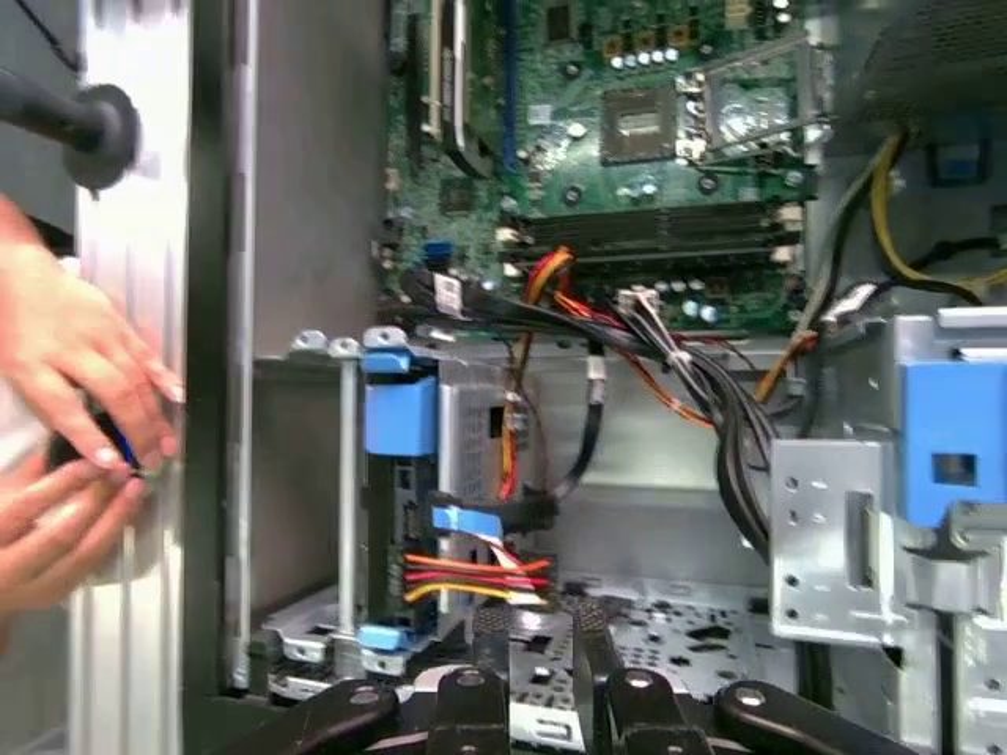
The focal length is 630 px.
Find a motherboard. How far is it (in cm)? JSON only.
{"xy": [623, 132], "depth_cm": 35.0}
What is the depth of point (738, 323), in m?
0.333
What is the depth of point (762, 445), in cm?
24.9
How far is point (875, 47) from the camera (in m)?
0.229
